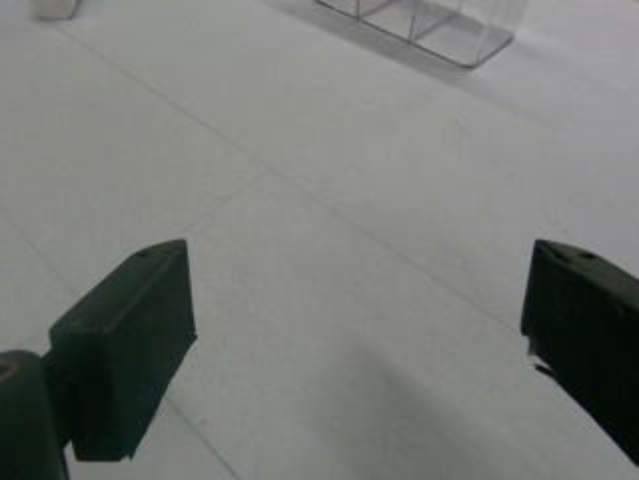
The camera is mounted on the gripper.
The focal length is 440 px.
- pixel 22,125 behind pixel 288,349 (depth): 66 mm
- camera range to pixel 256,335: 148 mm
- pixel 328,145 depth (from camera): 207 mm
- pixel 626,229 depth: 181 mm
